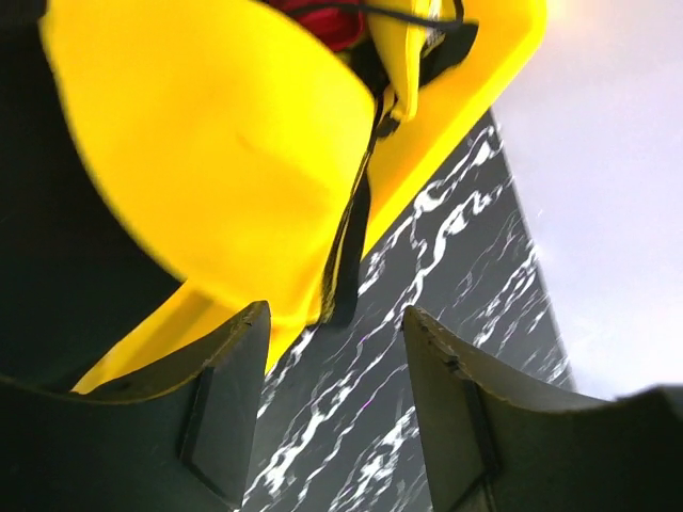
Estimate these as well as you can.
Ignoring sideways offset, the bright yellow garment at (213, 138) is ahead of the fingertips along the approach axis by 5.1 centimetres.
The left/right gap between the gripper fingers and the bright yellow garment at (213, 138) measures 4.6 centimetres to the left.
